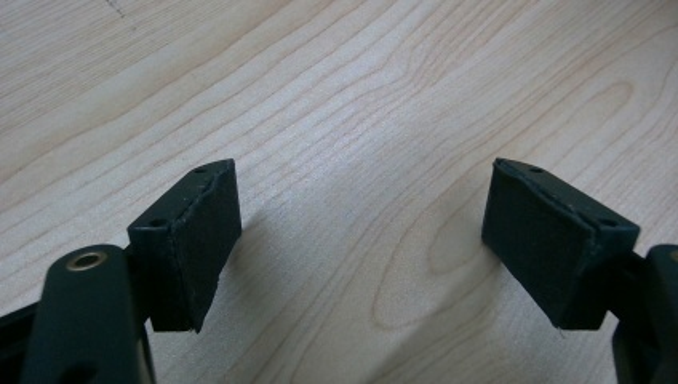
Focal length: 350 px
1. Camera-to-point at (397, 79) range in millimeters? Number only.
132
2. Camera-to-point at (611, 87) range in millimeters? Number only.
129
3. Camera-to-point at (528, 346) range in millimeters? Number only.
93
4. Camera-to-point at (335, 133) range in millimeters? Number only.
122
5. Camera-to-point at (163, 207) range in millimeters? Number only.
69
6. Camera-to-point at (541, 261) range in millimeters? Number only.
76
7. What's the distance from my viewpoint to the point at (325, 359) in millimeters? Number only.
93
